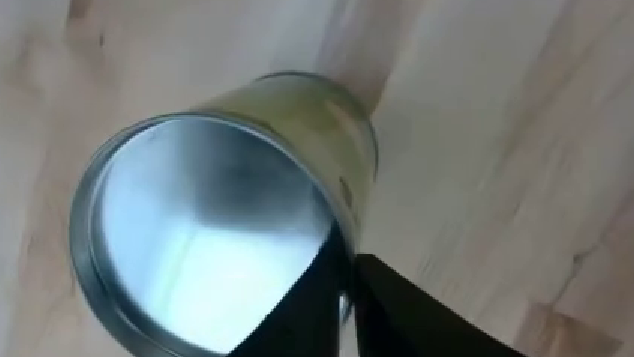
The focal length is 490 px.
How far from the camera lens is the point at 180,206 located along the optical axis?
12.5 cm

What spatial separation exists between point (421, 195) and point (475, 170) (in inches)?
0.90

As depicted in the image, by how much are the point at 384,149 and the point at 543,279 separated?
0.08m

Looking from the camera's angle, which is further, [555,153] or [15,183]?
[15,183]

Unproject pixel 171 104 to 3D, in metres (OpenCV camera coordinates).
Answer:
(-0.061, -0.031, 0.203)

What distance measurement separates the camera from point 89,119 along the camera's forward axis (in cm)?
21.1

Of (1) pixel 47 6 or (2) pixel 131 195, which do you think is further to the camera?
(1) pixel 47 6

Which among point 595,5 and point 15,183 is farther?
point 15,183

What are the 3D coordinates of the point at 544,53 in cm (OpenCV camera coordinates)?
(8.0, -4.4, 17.5)

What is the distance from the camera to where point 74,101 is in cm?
21.0

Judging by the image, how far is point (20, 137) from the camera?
22.0 cm

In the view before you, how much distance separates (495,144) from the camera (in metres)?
0.19

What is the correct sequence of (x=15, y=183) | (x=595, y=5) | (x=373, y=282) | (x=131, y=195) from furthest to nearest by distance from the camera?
(x=15, y=183) → (x=595, y=5) → (x=131, y=195) → (x=373, y=282)

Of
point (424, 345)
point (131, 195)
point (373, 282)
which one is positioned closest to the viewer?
point (424, 345)

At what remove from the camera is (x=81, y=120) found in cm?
21.2

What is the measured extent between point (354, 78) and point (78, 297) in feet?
0.58

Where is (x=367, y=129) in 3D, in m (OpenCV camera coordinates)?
(0.019, -0.018, 0.187)

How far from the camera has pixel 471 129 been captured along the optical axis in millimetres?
186

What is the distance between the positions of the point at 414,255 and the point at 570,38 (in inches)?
3.90

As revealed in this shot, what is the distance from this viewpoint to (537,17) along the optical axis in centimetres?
17.2

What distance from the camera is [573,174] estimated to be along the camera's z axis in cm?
18.5

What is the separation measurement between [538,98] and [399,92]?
5.0cm

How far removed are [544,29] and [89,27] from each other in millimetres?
176
